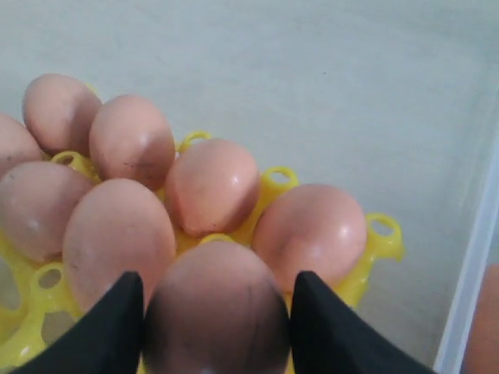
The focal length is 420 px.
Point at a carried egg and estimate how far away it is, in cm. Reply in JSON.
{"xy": [216, 346], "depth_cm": 9.6}
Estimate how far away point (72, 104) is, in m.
0.216
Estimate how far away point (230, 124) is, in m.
0.288
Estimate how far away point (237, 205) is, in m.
0.178
